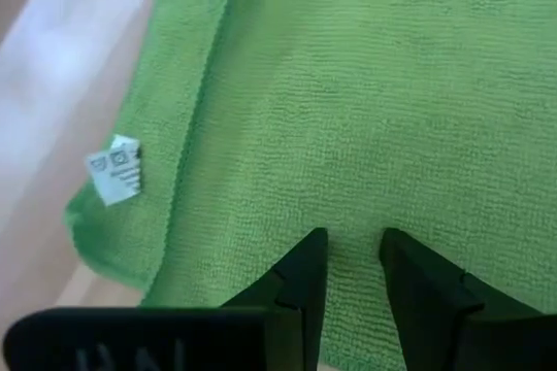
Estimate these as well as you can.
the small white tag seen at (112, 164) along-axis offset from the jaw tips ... 3.1 centimeters
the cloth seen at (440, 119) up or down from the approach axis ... up
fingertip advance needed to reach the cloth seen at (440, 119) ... 1.6 centimeters
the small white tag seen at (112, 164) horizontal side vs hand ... left
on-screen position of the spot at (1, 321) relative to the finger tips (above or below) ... below
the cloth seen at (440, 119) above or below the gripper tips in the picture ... above
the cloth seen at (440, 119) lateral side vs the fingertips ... right
